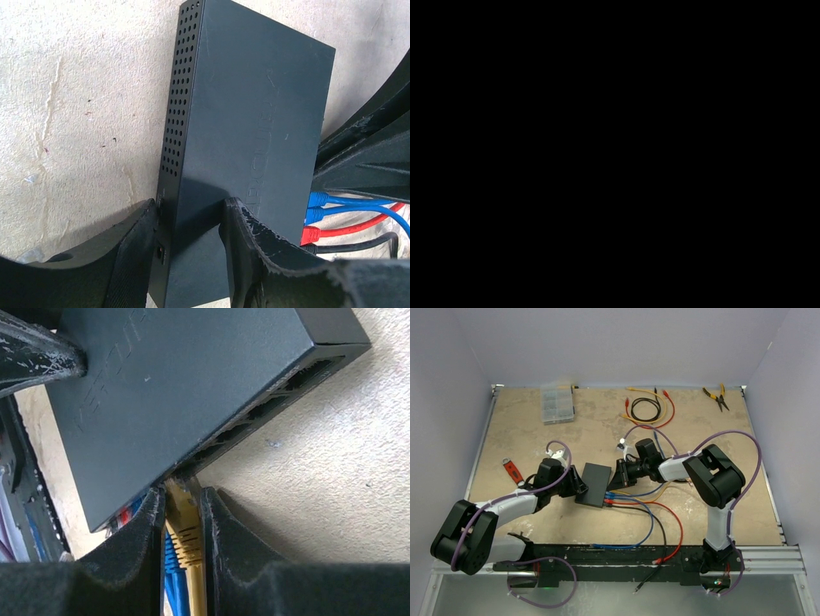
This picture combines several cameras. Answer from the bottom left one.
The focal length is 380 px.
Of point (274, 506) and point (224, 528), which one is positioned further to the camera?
point (274, 506)

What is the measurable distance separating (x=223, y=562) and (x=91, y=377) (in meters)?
0.116

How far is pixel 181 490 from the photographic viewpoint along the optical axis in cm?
14.8

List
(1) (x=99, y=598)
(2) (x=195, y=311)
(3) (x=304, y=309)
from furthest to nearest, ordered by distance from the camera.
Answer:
(2) (x=195, y=311), (3) (x=304, y=309), (1) (x=99, y=598)

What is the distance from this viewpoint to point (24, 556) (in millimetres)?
439

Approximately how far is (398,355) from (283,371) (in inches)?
1.12

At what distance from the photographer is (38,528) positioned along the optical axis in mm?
368

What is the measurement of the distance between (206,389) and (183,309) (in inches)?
0.99

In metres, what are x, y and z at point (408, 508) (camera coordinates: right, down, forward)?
(0.050, 0.011, 0.094)

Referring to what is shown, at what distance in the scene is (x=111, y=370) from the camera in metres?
0.147

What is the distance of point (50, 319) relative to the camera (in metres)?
0.190

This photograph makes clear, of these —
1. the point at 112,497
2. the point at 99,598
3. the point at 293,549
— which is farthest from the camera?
the point at 112,497

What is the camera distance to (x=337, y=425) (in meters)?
0.105

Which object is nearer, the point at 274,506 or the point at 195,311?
the point at 195,311

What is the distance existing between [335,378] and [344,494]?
0.032 m

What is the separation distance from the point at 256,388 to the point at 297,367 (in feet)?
0.038

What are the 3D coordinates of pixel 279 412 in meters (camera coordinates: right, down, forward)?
(0.023, -0.015, 0.118)

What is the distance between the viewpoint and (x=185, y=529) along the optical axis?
0.471ft

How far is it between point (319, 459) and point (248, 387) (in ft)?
0.109

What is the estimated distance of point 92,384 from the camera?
162 millimetres

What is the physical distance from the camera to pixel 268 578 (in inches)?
1.51

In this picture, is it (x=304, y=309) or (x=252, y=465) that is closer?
(x=304, y=309)

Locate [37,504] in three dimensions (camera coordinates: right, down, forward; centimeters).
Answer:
(-16.3, 4.1, 35.8)
